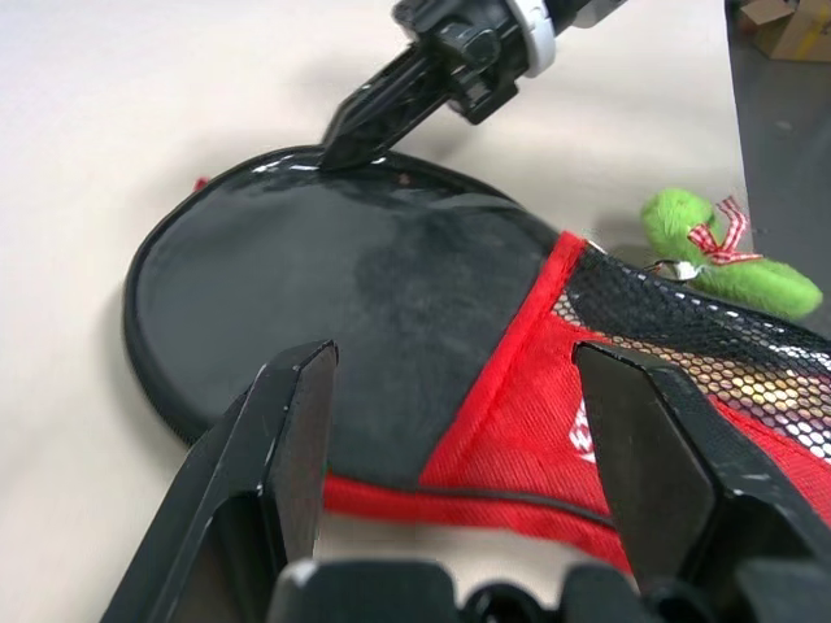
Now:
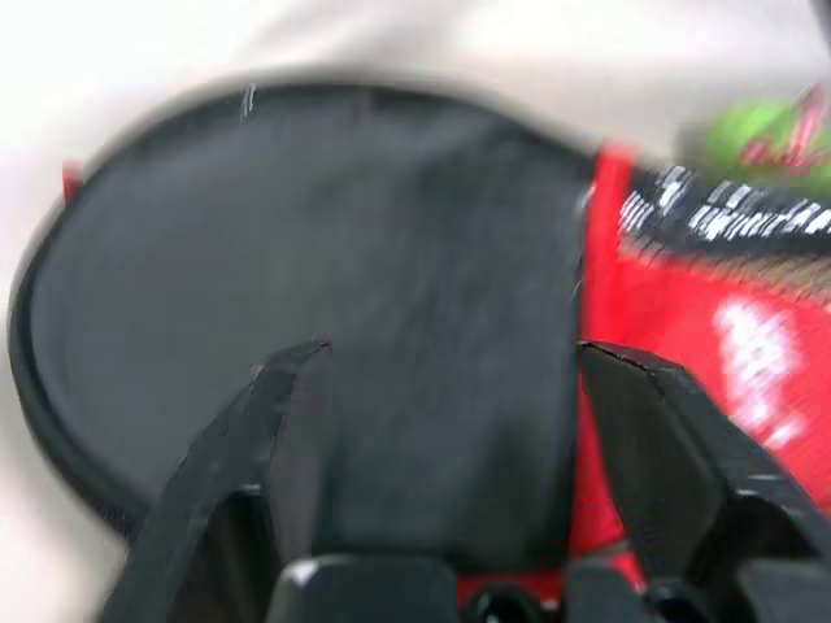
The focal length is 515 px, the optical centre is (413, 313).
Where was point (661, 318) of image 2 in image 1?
[561, 352]
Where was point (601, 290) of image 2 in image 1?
[518, 326]
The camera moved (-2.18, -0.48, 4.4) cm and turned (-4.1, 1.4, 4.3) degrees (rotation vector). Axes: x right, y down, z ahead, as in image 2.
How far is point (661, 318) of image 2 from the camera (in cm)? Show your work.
Same point in image 1: (561, 352)
Lens distortion: small
Without the rotation = (561, 352) rotated by (4.1, -1.4, -4.3) degrees = (548, 304)
Shift in x = 548 - 661 = -113 px
Pixels from centre = 548 - 413 = 135 px
Depth = (focal length * move right - pixels from centre * move ahead) / shift = (515 * (-2.18) - 135 * 4.4) / (-113) = (-1122.7 - 594) / (-113) = -1716.7 / (-113) = 15.2 cm
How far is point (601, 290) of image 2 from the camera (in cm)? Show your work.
Same point in image 1: (518, 326)
Lens distortion: small
Without the rotation = (518, 326) rotated by (4.1, -1.4, -4.3) degrees = (504, 282)
Shift in x = 504 - 601 = -97 px
Pixels from centre = 504 - 413 = 91 px
Depth = (focal length * move right - pixels from centre * move ahead) / shift = (515 * (-2.18) - 91 * 4.4) / (-97) = (-1122.7 - 400.4) / (-97) = -1523.1 / (-97) = 15.7 cm
